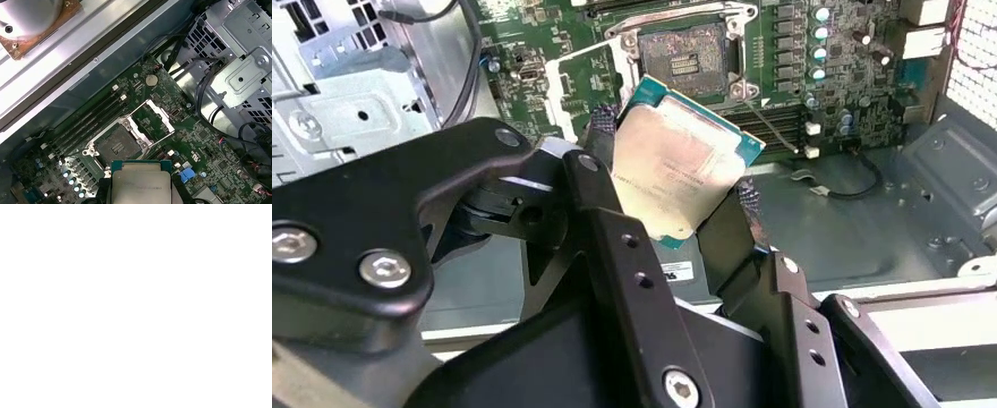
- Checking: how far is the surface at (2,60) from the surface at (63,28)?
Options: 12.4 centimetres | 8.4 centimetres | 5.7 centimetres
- 12.4 centimetres
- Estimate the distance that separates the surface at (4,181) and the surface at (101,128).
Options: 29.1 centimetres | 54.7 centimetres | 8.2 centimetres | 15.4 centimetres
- 15.4 centimetres
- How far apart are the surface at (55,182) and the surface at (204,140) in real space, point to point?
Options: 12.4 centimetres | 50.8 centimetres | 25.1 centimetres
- 25.1 centimetres
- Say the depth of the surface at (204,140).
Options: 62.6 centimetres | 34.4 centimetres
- 34.4 centimetres
